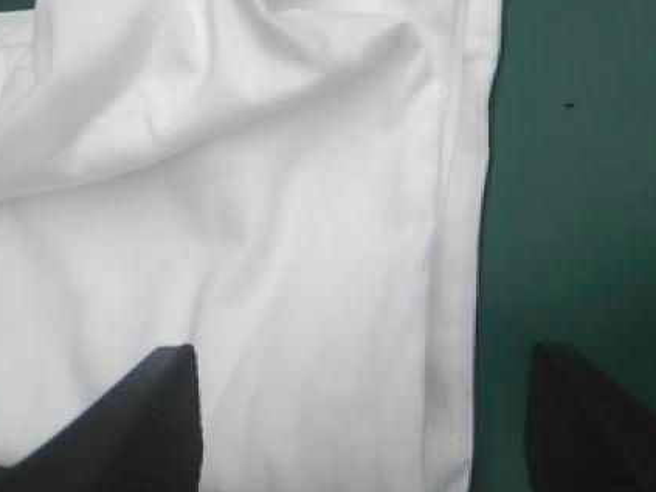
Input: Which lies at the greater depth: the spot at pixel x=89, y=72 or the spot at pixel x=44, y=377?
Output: the spot at pixel x=44, y=377
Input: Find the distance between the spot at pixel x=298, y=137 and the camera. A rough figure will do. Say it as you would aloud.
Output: two hundred thirty millimetres
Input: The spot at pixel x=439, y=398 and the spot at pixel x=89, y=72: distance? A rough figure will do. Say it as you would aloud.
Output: one hundred thirty-four millimetres
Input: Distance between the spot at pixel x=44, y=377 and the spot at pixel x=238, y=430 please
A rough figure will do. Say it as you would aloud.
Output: eighty-five millimetres
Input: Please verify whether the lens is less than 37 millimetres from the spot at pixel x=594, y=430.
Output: no
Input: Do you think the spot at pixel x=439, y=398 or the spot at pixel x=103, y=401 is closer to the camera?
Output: the spot at pixel x=103, y=401
